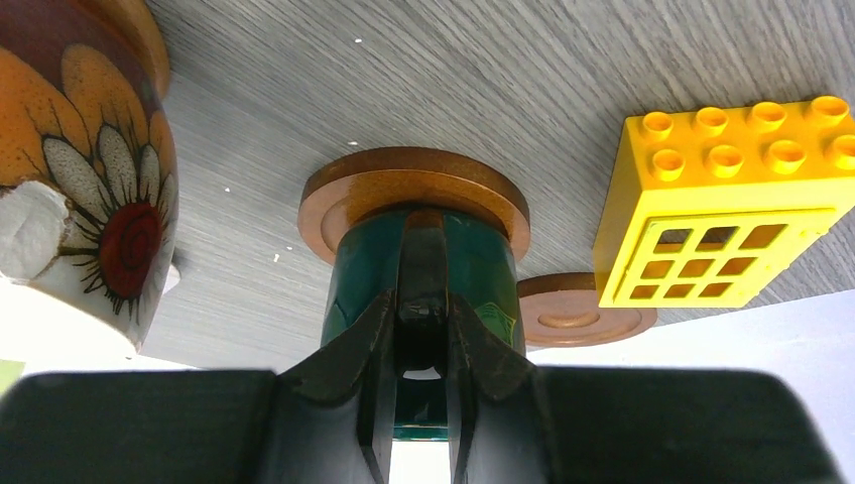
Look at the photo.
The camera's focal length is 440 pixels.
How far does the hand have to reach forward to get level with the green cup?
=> approximately 1.8 cm
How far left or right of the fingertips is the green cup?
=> 2.1 cm to the left
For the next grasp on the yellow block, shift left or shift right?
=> right
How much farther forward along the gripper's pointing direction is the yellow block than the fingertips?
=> approximately 1.5 cm
